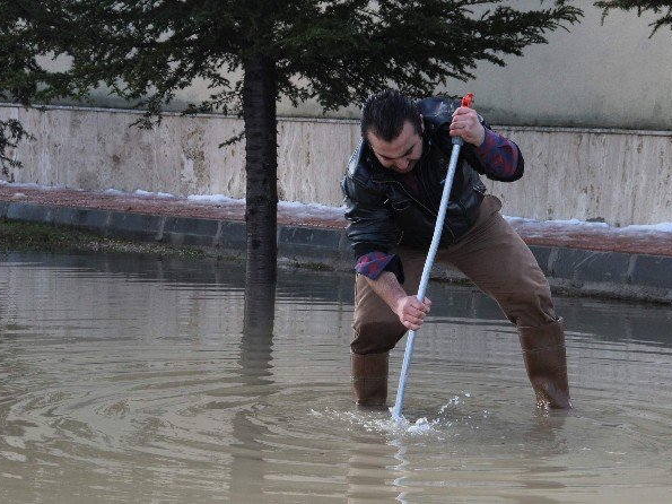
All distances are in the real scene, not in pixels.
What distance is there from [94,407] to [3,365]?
4.51ft

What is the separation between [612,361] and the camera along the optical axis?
29.5ft

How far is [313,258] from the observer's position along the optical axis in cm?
1535

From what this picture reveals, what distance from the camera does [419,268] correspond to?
23.0 feet

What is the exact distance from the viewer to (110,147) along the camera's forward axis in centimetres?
2219

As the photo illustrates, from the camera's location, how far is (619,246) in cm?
1418

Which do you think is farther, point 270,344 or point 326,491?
point 270,344

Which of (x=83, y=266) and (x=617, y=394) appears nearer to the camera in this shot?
(x=617, y=394)

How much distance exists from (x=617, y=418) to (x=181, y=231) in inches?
411

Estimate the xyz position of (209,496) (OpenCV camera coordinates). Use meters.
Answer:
(-0.45, 0.88, 5.11)

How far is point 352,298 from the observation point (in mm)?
12148

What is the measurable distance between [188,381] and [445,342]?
244cm

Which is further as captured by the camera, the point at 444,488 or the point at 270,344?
the point at 270,344

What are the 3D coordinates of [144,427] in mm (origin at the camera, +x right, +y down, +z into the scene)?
(-856, 783, 6371)

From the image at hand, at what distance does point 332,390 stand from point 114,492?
8.41ft

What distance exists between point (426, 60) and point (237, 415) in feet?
20.1

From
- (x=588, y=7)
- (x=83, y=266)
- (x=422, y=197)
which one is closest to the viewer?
(x=422, y=197)

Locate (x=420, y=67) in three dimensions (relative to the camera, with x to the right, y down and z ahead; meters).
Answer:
(0.74, -1.61, 12.42)

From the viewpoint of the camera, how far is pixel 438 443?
20.3 ft

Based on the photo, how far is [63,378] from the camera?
7662 millimetres

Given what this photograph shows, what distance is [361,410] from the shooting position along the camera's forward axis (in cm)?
705

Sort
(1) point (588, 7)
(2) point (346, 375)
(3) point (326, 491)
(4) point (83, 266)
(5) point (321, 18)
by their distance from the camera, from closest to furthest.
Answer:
1. (3) point (326, 491)
2. (2) point (346, 375)
3. (5) point (321, 18)
4. (4) point (83, 266)
5. (1) point (588, 7)

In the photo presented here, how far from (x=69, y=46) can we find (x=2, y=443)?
22.2ft
